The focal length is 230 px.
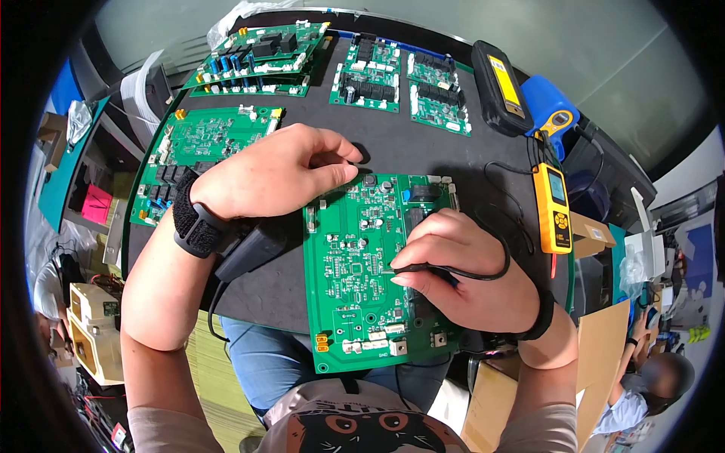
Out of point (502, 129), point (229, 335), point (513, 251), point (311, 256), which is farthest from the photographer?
point (229, 335)

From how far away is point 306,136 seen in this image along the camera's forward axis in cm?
16.1

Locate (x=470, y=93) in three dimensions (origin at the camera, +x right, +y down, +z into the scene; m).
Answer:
(0.165, -0.244, 0.341)

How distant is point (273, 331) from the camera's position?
0.501 meters

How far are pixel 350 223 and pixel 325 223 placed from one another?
0.025 meters

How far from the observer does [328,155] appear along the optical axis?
22.8 cm

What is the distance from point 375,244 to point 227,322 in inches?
22.12

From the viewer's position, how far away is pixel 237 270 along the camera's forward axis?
0.167 meters

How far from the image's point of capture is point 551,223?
0.902 ft

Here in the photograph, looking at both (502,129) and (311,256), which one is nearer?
(311,256)

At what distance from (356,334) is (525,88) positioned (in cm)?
48.9

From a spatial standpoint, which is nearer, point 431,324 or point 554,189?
point 431,324

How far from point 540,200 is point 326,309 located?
1.105ft

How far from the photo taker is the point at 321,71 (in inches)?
10.96

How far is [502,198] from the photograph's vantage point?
29.0 centimetres

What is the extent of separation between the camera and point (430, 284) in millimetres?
175

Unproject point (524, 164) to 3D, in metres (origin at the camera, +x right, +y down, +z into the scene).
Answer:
(0.246, -0.110, 0.325)

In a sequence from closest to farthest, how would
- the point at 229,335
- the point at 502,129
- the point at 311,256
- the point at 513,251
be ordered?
the point at 311,256 < the point at 513,251 < the point at 502,129 < the point at 229,335

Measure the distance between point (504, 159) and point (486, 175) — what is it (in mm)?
63

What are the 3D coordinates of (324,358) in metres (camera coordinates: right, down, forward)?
(-0.052, 0.124, 0.194)

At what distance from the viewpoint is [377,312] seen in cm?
21.7

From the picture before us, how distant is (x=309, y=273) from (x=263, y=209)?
0.087m
